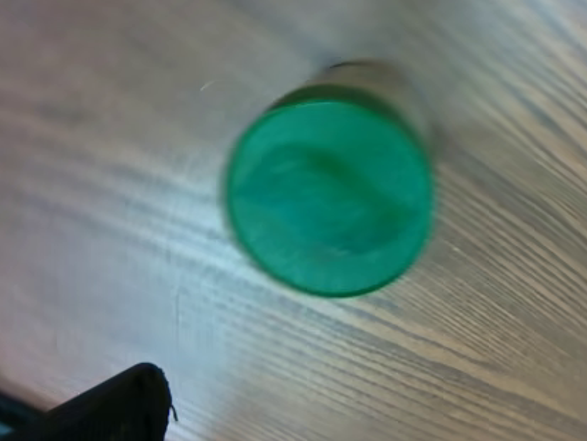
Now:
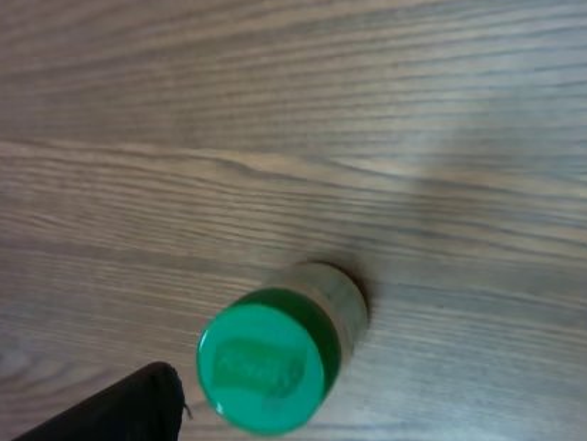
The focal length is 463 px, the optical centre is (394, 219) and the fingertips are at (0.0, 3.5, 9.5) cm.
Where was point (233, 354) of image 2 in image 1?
[296, 169]
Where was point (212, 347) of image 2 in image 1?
[264, 147]
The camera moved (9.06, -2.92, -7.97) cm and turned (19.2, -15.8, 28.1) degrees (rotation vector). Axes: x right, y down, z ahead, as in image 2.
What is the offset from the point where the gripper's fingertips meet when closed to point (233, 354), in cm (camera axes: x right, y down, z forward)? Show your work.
Same point in image 1: (296, 169)
Lens distortion: small
Corrected for the turn = (296, 169) rotated by (-19.2, 15.8, -28.1) degrees = (447, 342)
Shift in x = 447 - 233 = 214 px
Pixels from centre = 447 - 394 = 53 px
Depth = (focal length * move right - pixels from centre * move ahead) / shift = (463 * 9.06 - 53 * (-7.97)) / 214 = (4194.78 - (-422.41)) / 214 = 4617.19 / 214 = 21.6 cm
Right of the camera = (x - centre x) * depth / focal length = (233 - 394) * 21.6 / 463 = -7.5 cm
Down from the camera = (y - centre y) * depth / focal length = (354 - 219) * 21.6 / 463 = 6.3 cm
From the fingertips = (right, down, depth) - fingertips = (-7.5, 6.3, 21.6) - (0.0, 3.5, 9.5) = (-7.5, 2.8, 12.1) cm
Is that point where the fingertips would close? no
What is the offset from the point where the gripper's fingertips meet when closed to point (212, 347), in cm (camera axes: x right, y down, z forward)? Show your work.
Same point in image 1: (264, 147)
Lens distortion: small
Corrected for the turn = (264, 147) rotated by (-19.2, 15.8, -28.1) degrees = (409, 336)
Shift in x = 409 - 212 = 197 px
Pixels from centre = 409 - 394 = 15 px
Depth = (focal length * move right - pixels from centre * move ahead) / shift = (463 * 9.06 - 15 * (-7.97)) / 197 = (4194.78 - (-119.55)) / 197 = 4314.33 / 197 = 21.9 cm
Right of the camera = (x - centre x) * depth / focal length = (212 - 394) * 21.9 / 463 = -8.6 cm
Down from the camera = (y - centre y) * depth / focal length = (347 - 219) * 21.9 / 463 = 6.1 cm
From the fingertips = (right, down, depth) - fingertips = (-8.6, 6.1, 21.9) - (0.0, 3.5, 9.5) = (-8.6, 2.6, 12.4) cm
Is that point where the fingertips would close? no
